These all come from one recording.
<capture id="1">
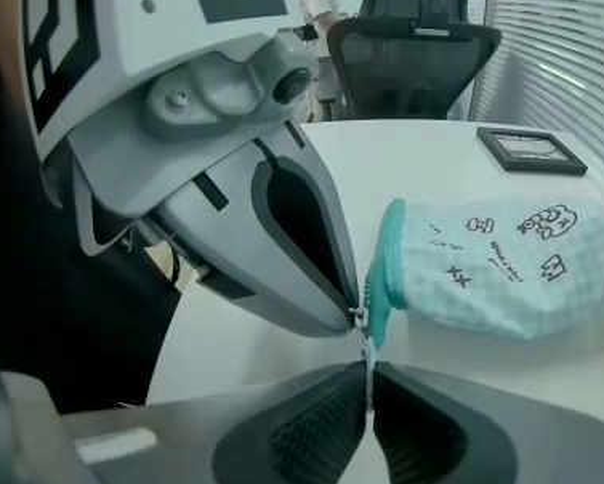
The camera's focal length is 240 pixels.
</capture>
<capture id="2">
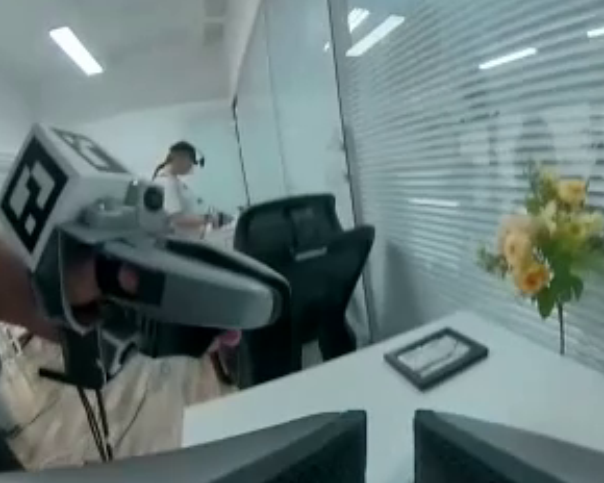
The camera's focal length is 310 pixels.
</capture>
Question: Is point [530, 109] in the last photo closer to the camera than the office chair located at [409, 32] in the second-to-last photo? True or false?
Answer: True.

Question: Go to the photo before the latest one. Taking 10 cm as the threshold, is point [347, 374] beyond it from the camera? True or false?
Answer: False.

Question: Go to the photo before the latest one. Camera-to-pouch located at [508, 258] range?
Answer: 13.0 cm.

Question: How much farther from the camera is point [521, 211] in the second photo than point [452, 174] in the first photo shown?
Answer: 22.0 cm.

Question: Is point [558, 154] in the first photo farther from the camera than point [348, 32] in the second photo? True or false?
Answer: False.

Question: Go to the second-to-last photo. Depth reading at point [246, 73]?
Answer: 10.3 cm.

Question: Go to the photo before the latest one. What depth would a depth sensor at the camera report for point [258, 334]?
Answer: 19.4 cm.

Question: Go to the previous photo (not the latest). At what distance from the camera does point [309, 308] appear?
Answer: 11.9 cm.

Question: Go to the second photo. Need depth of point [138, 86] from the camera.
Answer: 500.1 cm.

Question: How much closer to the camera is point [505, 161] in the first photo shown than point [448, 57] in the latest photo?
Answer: 34.2 cm.

